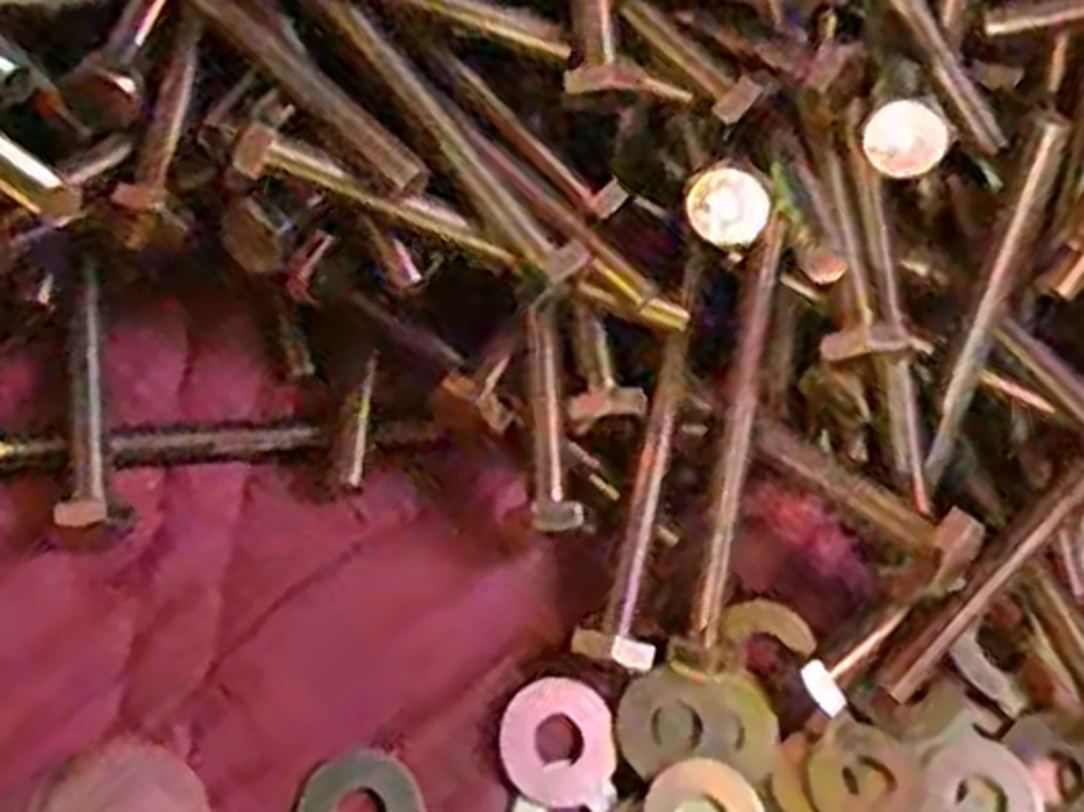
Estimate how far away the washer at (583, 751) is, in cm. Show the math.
Endpoints: (556, 676), (556, 810)
Real span ≈ 2.8 cm
Apparent span = 810 - 676 = 134 px
Focal length ≈ 1330 px
Distance from the camera = focal length * real span / apparent span = 1330 * 2.8 / 134 = 27.8 cm
